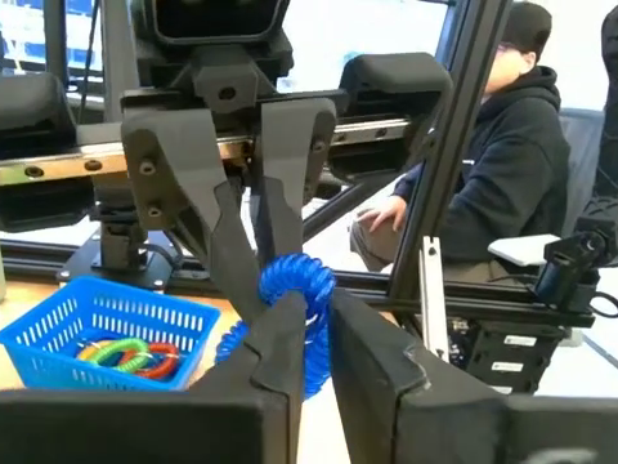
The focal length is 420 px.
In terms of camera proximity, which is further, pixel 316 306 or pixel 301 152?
pixel 301 152

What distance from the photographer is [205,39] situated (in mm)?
153

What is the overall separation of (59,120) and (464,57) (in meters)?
0.42

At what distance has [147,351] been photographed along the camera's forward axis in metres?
0.36

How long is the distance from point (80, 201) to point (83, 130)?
3.1cm

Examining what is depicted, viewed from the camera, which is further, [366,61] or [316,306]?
[366,61]

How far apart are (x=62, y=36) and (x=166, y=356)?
0.87 m

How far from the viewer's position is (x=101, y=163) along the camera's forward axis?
150 millimetres

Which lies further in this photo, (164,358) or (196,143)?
(164,358)

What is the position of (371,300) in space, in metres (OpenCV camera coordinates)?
(0.079, 0.089, 0.545)

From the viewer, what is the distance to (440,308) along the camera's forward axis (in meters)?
0.49

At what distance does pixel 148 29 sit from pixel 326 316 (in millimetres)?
118

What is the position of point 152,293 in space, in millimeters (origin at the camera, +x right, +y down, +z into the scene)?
(-154, 60, 397)

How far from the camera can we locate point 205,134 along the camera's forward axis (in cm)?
14.2

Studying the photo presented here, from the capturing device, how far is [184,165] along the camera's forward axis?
0.14 meters

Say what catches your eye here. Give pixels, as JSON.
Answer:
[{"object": "person", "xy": [510, 155]}]

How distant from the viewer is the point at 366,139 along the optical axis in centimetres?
18.6

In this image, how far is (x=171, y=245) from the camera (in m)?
0.53
